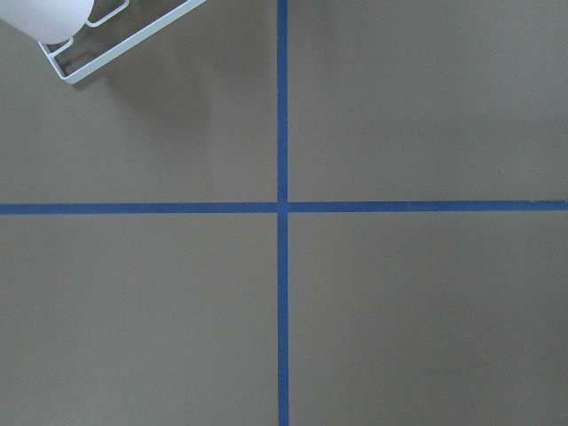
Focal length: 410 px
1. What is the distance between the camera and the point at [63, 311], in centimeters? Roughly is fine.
~39 cm
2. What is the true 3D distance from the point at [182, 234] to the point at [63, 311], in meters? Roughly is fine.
~0.13 m
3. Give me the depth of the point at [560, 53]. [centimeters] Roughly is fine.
~39 cm
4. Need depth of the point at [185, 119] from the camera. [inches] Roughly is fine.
~15 in
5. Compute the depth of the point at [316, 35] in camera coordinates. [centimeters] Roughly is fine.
~39 cm
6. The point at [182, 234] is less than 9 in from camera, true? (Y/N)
N
